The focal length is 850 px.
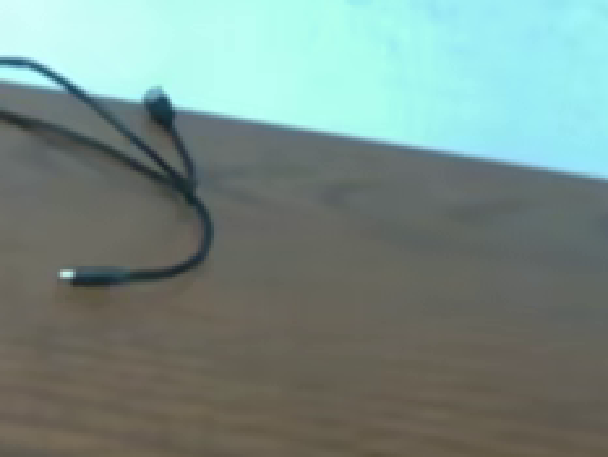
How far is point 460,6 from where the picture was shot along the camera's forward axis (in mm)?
655

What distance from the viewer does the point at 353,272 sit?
0.515 metres

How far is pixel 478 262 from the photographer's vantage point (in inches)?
22.69

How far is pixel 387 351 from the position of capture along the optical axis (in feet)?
1.501

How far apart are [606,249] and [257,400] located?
1.211 ft

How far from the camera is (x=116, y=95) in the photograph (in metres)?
0.617

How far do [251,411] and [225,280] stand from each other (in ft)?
0.329

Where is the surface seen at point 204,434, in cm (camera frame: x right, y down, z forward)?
(-4.3, 8.9, 35.9)

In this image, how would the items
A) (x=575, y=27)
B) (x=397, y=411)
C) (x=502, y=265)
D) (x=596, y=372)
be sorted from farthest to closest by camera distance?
(x=575, y=27)
(x=502, y=265)
(x=596, y=372)
(x=397, y=411)

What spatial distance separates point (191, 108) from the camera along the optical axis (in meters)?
0.638

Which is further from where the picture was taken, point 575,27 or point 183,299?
point 575,27

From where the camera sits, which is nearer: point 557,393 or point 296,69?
point 557,393

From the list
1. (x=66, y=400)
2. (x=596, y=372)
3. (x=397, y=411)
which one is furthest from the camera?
(x=596, y=372)

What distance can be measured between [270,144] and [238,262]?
0.554ft

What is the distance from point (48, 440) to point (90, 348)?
6.3 centimetres

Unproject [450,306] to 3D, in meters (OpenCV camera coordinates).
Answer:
(0.085, 0.047, 0.515)

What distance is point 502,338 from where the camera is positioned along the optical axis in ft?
1.657

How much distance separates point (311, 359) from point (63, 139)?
23.0 cm

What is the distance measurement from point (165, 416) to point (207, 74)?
1.083ft

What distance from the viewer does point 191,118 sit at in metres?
0.626

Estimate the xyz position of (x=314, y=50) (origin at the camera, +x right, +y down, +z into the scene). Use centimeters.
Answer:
(0.6, -13.1, 64.1)

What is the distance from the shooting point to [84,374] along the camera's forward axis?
0.367 meters

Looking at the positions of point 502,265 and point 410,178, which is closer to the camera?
point 502,265
